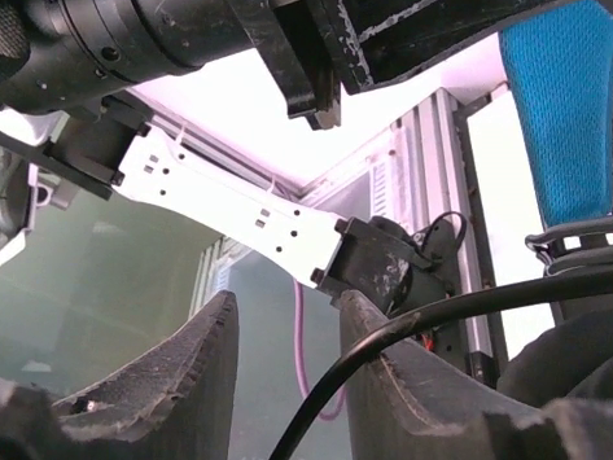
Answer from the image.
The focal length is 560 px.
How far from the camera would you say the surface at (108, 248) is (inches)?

Somewhere near 63.1in.

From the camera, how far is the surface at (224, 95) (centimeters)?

The depth is 76.0cm.

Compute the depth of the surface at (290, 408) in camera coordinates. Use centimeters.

Maybe 67.6cm.

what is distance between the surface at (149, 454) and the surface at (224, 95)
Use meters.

Estimated: 0.732m.

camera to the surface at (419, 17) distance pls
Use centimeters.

About 18.4cm from the camera.

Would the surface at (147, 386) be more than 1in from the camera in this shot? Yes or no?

yes

